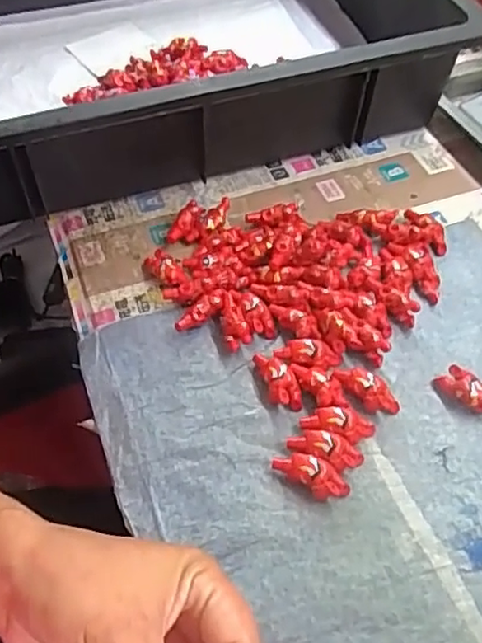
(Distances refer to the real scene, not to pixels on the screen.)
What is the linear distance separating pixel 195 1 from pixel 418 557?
0.564 metres

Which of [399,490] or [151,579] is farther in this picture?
[399,490]

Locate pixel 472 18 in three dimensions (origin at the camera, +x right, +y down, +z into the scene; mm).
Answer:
(163, -213, 464)

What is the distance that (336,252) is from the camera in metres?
0.435

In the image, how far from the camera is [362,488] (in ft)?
1.145

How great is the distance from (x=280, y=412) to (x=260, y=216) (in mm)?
158

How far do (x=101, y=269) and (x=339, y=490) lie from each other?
22.7 centimetres

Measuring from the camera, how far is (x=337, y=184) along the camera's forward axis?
0.502 meters

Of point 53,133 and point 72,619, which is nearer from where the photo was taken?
point 72,619

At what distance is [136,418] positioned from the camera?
371 mm

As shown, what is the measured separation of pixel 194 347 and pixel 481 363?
0.181 meters

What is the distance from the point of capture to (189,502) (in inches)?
13.44

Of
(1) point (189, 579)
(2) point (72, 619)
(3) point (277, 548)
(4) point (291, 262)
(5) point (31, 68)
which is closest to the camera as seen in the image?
(2) point (72, 619)

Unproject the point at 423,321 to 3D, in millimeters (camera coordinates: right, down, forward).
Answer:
(119, 1, 420)

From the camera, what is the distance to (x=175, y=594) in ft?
0.831

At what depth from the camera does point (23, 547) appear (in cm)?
25.4

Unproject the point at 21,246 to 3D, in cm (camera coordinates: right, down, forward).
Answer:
(-28.7, -9.6, 80.3)

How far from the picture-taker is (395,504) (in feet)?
1.129

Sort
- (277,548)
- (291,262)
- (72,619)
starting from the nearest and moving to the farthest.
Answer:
(72,619)
(277,548)
(291,262)

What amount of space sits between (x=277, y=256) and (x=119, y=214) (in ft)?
0.444

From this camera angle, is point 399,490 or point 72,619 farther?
point 399,490

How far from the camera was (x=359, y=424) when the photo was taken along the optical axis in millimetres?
363

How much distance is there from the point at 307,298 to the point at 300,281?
0.050 ft
